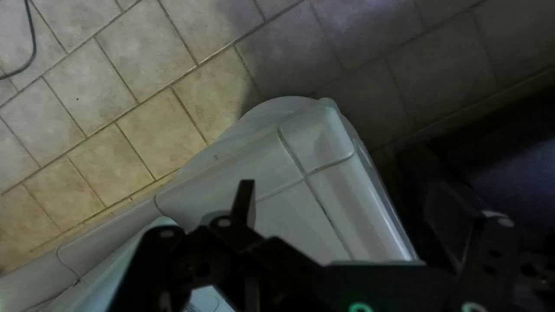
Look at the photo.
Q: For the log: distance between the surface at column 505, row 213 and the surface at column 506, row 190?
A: Approx. 61 mm
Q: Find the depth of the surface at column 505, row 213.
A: Approx. 769 mm
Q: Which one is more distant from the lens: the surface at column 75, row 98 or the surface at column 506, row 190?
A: The surface at column 75, row 98
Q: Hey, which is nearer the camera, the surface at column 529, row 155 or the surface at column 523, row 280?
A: The surface at column 523, row 280
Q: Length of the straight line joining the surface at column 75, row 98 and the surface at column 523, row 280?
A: Approx. 1461 mm
